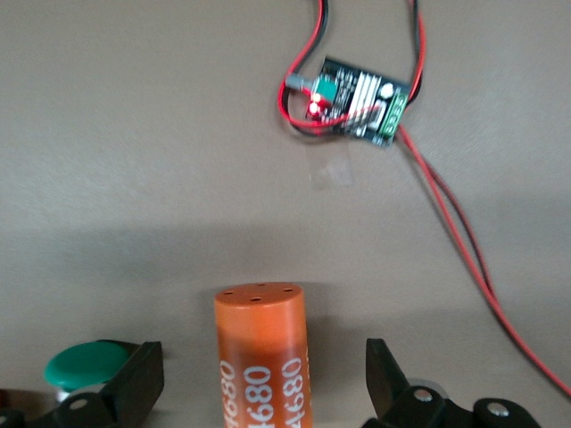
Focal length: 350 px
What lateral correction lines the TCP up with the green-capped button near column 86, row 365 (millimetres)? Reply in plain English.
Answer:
95 mm to the left to line up with the green-capped button near column 86, row 365.
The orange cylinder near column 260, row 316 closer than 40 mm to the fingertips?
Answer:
yes
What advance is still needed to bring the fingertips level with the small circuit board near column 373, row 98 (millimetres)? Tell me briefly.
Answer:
It's 27 mm.
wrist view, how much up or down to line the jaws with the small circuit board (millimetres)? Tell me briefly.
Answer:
Go 123 mm up.
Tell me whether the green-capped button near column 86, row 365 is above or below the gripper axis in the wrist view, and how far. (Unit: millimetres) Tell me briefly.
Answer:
I'd say 16 mm down.
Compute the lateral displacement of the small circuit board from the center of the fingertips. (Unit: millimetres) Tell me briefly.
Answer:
Probably 55 mm to the right.
